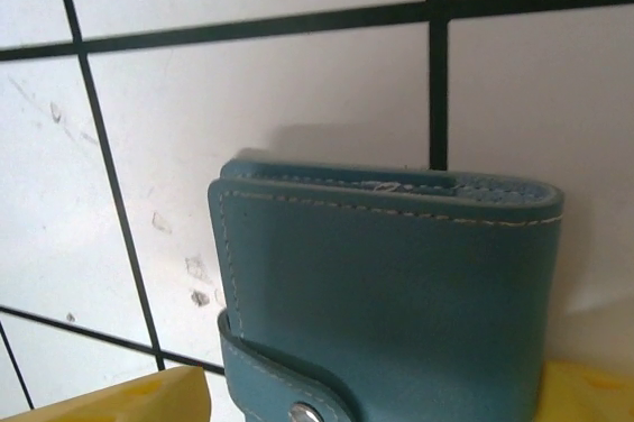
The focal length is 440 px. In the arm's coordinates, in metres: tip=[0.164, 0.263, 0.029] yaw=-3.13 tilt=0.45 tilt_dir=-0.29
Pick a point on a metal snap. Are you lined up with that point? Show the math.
Metal snap: pixel (301, 421)
Spot straight below the gripper: (369, 386)
Error right in the picture ~ -0.017 m
Error up in the picture ~ -0.014 m
Picture right, in the arm's axes = (cos(yaw), sin(yaw)) = (cos(-3.13), sin(-3.13)) = (-1.000, -0.012)
Picture up, in the arm's axes = (-sin(yaw), cos(yaw)) = (0.012, -1.000)
Move = error right * picture right + error up * picture up = -0.017 * (-1.000, -0.012) + (-0.014) * (0.012, -1.000) = (0.017, 0.014) m
Goal = tip + move = (0.164, 0.263) + (0.017, 0.014) = (0.181, 0.277) m
Distance to move = sqrt(0.017**2 + 0.014**2) = 0.022 m
Lined up (within 0.02 m)? 0.022 >= 0.02, so no
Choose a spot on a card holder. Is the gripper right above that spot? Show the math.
Card holder: pixel (387, 332)
Spot straight below the gripper: (369, 386)
Error right in the picture ~ 0.004 m
Error up in the picture ~ 0.014 m
Picture right, in the arm's axes = (cos(yaw), sin(yaw)) = (cos(-3.13), sin(-3.13)) = (-1.000, -0.012)
Picture up, in the arm's axes = (-sin(yaw), cos(yaw)) = (0.012, -1.000)
Move = error right * picture right + error up * picture up = 0.004 * (-1.000, -0.012) + 0.014 * (0.012, -1.000) = (-0.004, -0.014) m
Goal = tip + move = (0.164, 0.263) + (-0.004, -0.014) = (0.160, 0.249) m
Distance to move = sqrt((-0.004)**2 + (-0.014)**2) = 0.015 m
Lined up (within 0.02 m)? 0.015 < 0.02, so yes
